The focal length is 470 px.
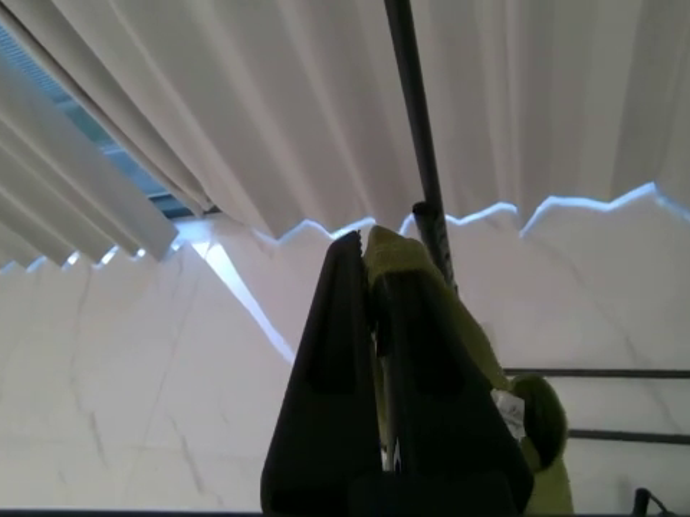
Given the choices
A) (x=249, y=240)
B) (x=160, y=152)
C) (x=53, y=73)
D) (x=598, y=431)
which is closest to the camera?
(x=598, y=431)

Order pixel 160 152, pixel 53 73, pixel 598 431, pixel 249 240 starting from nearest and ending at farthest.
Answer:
pixel 598 431
pixel 53 73
pixel 160 152
pixel 249 240

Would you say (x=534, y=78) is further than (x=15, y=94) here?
No

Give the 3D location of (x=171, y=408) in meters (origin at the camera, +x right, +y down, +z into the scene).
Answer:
(-0.525, 0.456, 1.391)

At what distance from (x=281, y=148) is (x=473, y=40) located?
1.928 feet

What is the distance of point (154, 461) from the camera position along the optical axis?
1308mm

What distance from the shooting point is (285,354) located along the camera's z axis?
4.552 ft

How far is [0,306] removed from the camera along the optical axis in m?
1.878

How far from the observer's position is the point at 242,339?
57.55 inches

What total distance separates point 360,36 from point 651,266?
3.061ft

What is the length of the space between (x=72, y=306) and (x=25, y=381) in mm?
306

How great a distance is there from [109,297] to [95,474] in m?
0.645

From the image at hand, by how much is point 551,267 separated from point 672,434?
47.4cm

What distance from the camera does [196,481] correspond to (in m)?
1.242

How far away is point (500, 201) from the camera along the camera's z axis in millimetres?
1425

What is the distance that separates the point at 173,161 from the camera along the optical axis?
152.6 cm

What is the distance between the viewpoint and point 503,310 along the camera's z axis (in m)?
1.276

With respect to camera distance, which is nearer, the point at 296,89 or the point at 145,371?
the point at 296,89

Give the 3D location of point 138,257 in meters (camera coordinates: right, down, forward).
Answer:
(-0.808, -0.002, 1.797)

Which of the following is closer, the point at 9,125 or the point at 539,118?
the point at 539,118

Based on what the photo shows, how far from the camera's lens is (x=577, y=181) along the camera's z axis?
4.380 ft

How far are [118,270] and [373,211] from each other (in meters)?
1.052

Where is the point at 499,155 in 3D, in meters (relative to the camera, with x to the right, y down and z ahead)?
(0.413, -0.275, 1.273)
